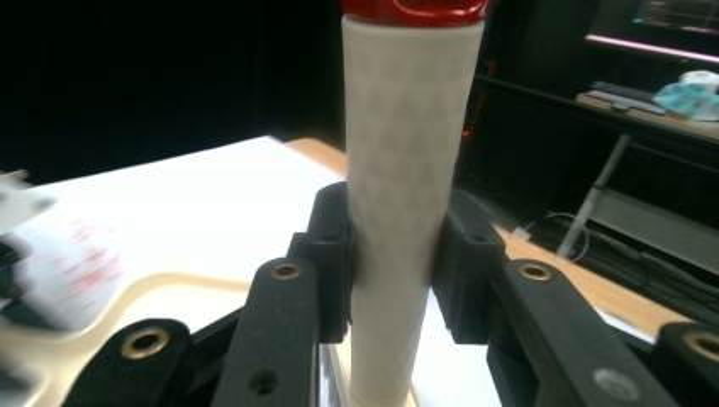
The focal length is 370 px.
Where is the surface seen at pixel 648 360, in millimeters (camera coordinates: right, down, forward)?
(48, 26, 61)

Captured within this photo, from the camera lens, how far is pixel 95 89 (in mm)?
929

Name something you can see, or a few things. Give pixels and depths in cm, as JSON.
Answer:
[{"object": "lit monitor", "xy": [670, 21], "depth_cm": 124.0}]

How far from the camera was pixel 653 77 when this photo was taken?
1.339m

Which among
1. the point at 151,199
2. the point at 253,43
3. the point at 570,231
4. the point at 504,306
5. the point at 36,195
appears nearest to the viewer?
the point at 504,306

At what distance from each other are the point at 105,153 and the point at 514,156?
63.78 inches

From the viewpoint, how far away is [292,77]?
141.5 centimetres

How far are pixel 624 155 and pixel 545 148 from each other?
0.310 meters

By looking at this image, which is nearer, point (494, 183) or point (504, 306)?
point (504, 306)

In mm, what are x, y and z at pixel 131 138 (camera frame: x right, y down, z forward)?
(-648, -185, 1043)

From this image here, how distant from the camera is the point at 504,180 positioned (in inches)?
71.61

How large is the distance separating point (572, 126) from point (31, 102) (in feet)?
5.728

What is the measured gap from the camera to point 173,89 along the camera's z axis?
1083 mm

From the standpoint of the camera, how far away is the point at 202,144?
1.234 metres

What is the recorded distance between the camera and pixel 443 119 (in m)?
0.069

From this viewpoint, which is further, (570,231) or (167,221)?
(570,231)

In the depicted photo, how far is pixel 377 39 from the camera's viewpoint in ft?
0.200

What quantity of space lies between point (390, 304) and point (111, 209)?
40.4 cm
